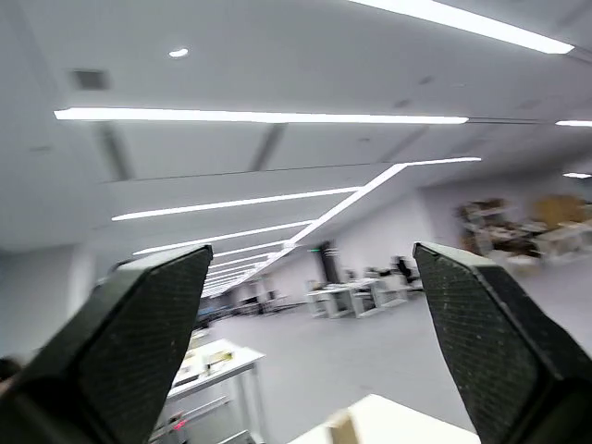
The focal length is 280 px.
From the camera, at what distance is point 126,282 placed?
0.210ft

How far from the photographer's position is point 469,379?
7.0cm

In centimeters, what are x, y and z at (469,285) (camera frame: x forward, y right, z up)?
(6.8, 3.9, -1.2)

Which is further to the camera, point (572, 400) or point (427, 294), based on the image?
point (427, 294)

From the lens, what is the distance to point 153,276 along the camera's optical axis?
67 millimetres

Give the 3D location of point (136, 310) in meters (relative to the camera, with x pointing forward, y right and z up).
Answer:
(0.062, -0.038, -0.017)

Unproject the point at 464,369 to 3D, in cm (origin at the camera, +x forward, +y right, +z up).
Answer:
(7.2, 4.0, -3.4)

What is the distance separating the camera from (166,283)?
72mm

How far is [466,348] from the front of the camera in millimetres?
70

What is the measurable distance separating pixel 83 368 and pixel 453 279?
0.083m

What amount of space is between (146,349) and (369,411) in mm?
795

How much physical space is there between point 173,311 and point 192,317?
1.1 cm

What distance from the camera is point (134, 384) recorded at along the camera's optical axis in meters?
0.061

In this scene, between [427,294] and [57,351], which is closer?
[57,351]

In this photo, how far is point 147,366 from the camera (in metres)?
0.065

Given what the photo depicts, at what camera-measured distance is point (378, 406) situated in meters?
0.723

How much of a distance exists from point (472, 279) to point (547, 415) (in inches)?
1.11

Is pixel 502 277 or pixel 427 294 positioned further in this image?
pixel 427 294

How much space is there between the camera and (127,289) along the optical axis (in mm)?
62

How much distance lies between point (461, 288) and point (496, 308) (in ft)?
0.040
